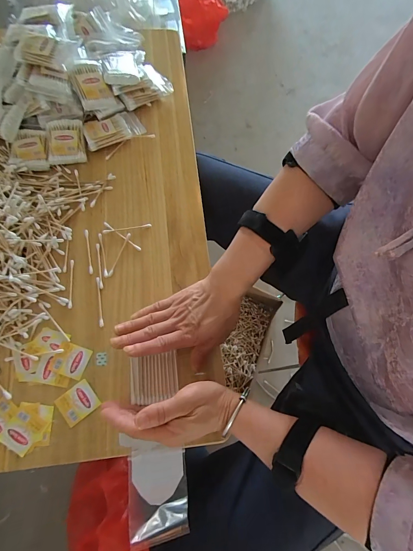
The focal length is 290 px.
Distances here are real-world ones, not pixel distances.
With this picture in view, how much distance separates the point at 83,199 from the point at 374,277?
1.340 feet

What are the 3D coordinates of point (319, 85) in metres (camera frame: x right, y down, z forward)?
(0.482, -0.806, 1.258)

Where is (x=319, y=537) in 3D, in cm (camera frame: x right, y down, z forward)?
(13.3, 30.9, 33.5)

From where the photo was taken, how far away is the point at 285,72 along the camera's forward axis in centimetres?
126.0

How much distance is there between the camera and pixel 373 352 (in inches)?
10.80

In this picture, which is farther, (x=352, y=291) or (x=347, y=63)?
(x=347, y=63)

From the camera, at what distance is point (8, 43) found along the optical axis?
473mm

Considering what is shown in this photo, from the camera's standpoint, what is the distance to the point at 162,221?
459 millimetres

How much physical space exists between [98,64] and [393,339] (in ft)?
1.91

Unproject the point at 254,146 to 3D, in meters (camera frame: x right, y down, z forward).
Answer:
(0.190, -0.511, 1.161)

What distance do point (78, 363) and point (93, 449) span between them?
0.10 metres

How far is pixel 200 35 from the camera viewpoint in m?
1.20

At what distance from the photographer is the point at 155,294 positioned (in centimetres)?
41.8

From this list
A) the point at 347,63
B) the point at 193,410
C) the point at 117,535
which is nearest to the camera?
the point at 193,410

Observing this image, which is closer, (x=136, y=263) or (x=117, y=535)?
(x=136, y=263)

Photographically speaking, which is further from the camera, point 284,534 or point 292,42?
point 292,42

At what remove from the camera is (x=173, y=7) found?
71.2cm

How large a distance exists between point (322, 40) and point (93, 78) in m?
1.31

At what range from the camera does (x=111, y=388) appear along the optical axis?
1.211 feet

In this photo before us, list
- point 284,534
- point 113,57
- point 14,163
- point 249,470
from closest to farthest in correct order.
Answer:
point 284,534
point 249,470
point 14,163
point 113,57

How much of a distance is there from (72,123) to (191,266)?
0.31 meters

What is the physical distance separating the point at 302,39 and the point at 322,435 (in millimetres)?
1623

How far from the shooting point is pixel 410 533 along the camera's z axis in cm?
21.1
